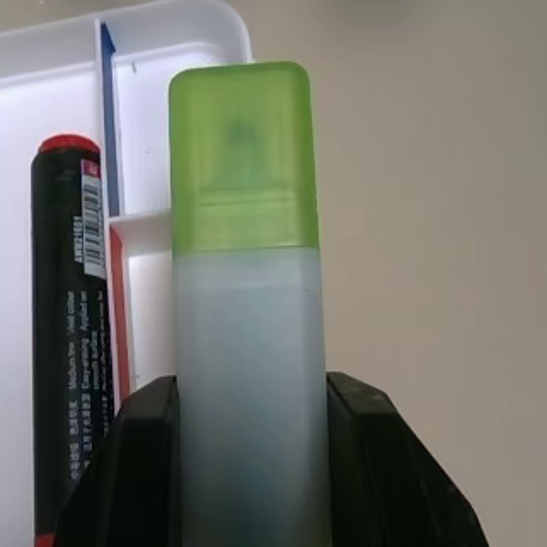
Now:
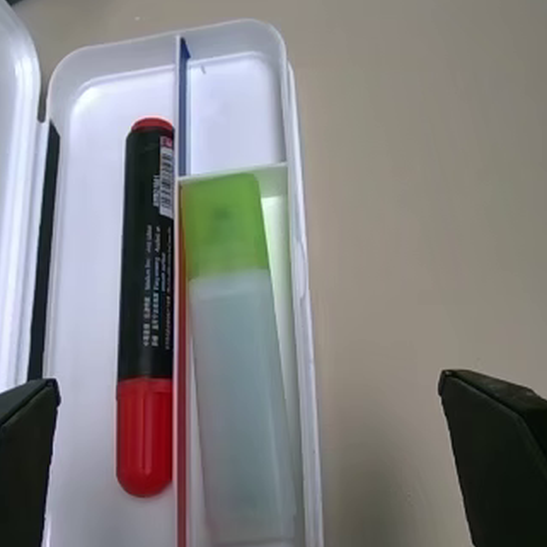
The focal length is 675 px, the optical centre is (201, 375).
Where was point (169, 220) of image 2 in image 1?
[100, 281]
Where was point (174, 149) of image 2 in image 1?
[101, 177]
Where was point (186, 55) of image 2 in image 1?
[110, 47]
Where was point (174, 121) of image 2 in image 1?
[99, 139]
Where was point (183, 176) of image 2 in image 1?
[115, 216]
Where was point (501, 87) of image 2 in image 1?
[538, 83]
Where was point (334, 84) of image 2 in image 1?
[314, 83]
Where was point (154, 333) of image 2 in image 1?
[86, 456]
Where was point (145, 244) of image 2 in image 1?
[66, 320]
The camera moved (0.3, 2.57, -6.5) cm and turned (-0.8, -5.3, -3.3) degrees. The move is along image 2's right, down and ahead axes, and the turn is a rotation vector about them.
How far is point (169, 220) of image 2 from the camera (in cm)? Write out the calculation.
In image 1: (100, 281)
Lens distortion: small
Without the rotation = (100, 281) rotated by (0.8, 5.3, 3.3) degrees = (169, 268)
Shift in y = 268 - 220 = 48 px
Pixels from centre = 268 - 375 = -107 px
Depth = (focal length · move down - pixels from centre · move ahead) / shift = (675 · 2.57 - (-107) · (-6.5)) / 48 = (1734.75 - 695.5) / 48 = 1039.25 / 48 = 21.7 cm
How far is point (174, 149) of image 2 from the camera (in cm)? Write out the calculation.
In image 1: (101, 177)
Lens distortion: small
Without the rotation = (101, 177) rotated by (0.8, 5.3, 3.3) degrees = (176, 165)
Shift in y = 165 - 149 = 16 px
Pixels from centre = 165 - 375 = -210 px
Depth = (focal length · move down - pixels from centre · move ahead) / shift = (675 · 2.57 - (-210) · (-6.5)) / 16 = (1734.75 - 1365) / 16 = 369.75 / 16 = 23.1 cm
